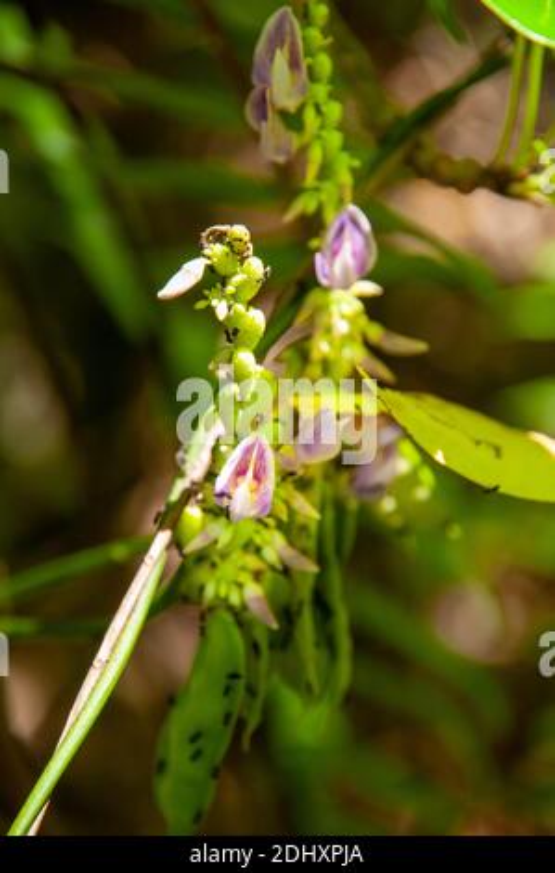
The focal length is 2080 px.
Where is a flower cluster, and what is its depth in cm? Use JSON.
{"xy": [227, 290], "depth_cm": 30.3}
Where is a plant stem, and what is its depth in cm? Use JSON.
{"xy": [99, 682], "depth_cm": 30.7}
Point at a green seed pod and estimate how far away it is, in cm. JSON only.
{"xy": [201, 727], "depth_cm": 34.7}
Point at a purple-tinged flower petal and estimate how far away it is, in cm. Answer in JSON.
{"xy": [281, 60], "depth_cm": 33.7}
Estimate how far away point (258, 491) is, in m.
0.313
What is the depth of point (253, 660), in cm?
35.0
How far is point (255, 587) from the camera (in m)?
0.339
